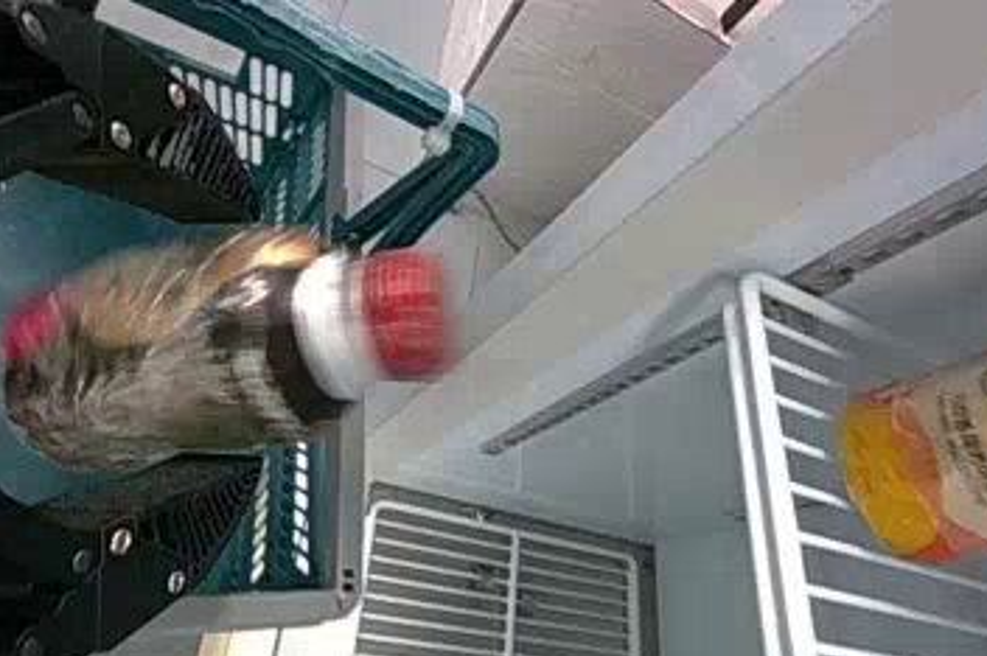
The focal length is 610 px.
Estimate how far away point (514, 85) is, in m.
1.07
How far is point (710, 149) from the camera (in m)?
0.21
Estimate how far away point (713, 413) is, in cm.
39.0
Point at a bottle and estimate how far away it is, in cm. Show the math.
Location: (946, 430)
Opposite edges: (941, 370), (969, 553)
Size in pixels = √((969 - 941)² + (553 - 370)²) = 185 px
Physical size ≈ 5.9 cm
Depth = focal length × physical size / size in pixels = 610 × 5.9 / 185 = 19.5 cm
